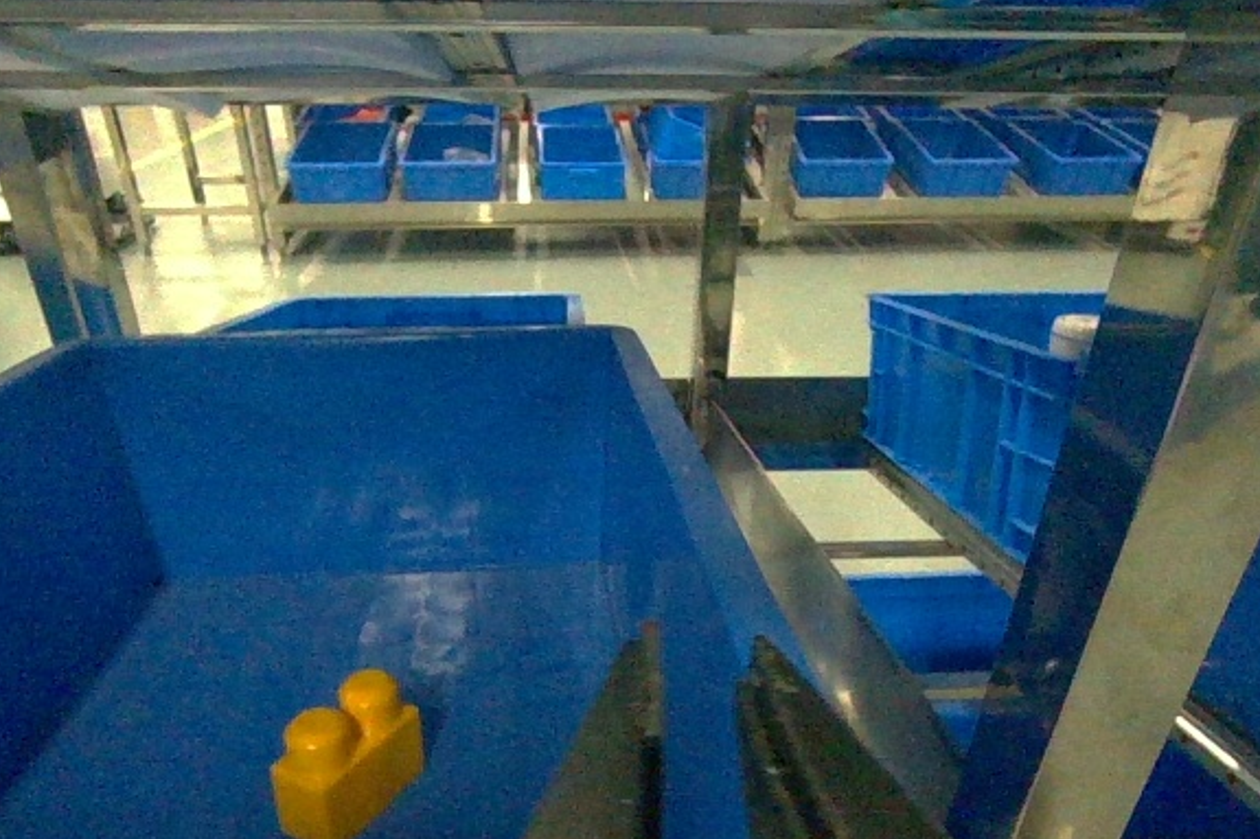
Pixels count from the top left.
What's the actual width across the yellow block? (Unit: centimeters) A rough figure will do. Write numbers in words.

Seven centimetres

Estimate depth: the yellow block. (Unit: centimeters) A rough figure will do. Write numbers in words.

Thirty-eight centimetres

